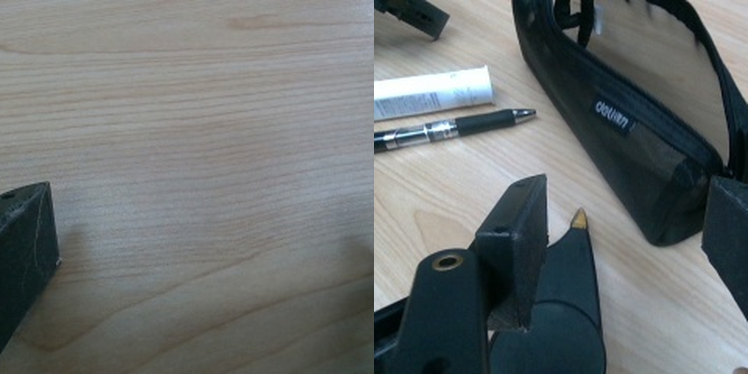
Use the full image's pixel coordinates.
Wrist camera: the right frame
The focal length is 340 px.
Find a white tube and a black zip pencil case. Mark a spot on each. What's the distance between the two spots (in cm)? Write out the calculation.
White tube: at (422, 93), depth: about 22.3 cm
Black zip pencil case: at (654, 131), depth: about 15.0 cm
Difference across the image: about 14.4 cm
Depth difference = 22.3 - 15.0 = 7.3 cm
Straight-line distance = sqrt(difference across the image^2 + depth difference^2) = sqrt(14.4^2 + 7.3^2) = 16.1 cm
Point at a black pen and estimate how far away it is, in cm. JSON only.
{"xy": [410, 136], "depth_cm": 21.3}
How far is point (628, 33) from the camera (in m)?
0.261
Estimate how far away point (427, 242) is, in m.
0.179
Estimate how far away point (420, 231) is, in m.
0.182
